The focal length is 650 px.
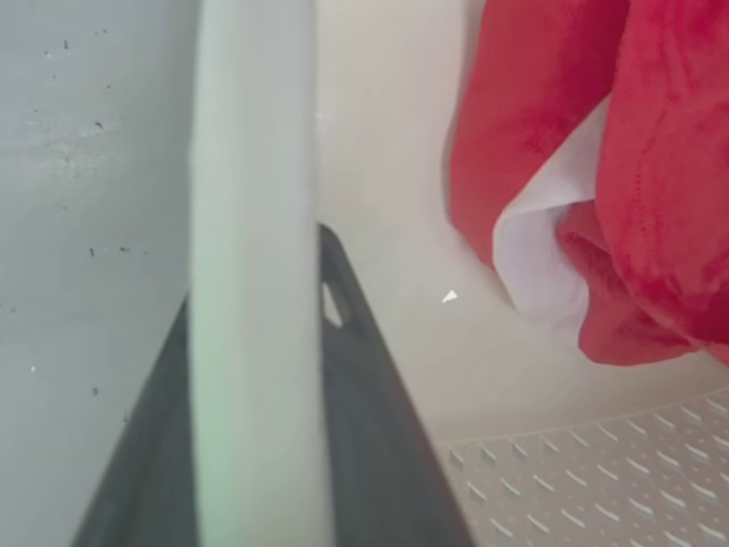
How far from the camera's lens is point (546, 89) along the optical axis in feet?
0.69

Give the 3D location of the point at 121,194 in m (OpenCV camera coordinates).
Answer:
(-0.085, -0.027, 0.215)

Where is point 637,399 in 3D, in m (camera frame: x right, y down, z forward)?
(0.115, 0.053, 0.291)

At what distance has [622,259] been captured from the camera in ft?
0.69

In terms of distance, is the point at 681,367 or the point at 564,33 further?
the point at 681,367

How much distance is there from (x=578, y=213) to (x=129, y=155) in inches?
6.17

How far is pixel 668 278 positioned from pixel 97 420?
194 mm

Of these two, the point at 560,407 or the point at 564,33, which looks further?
the point at 560,407

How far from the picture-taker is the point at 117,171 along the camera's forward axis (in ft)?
0.70

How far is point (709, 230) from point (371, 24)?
0.432 ft

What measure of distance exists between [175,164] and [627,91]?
147mm

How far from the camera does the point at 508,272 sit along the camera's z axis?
0.25m

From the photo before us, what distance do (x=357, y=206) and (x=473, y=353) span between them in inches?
3.09

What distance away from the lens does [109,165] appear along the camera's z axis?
0.21 m

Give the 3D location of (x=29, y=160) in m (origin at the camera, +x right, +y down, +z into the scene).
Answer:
(-0.115, -0.038, 0.206)

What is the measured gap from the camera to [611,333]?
0.25 metres

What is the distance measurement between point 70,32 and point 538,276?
192 mm

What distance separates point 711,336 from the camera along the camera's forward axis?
0.705 feet

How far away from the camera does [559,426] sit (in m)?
0.28

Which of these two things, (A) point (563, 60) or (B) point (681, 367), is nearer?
(A) point (563, 60)

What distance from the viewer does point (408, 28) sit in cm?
23.6
